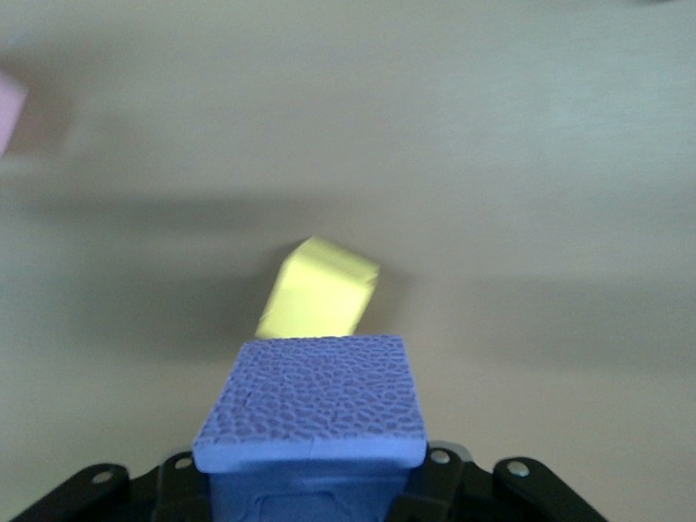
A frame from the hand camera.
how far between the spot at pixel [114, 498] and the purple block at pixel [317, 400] 0.054 m
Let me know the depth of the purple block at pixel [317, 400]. 0.119 m
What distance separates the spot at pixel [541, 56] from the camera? 0.286 m
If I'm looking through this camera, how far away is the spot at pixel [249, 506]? 0.107 m
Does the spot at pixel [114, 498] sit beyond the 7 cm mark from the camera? yes
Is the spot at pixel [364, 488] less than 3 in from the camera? no
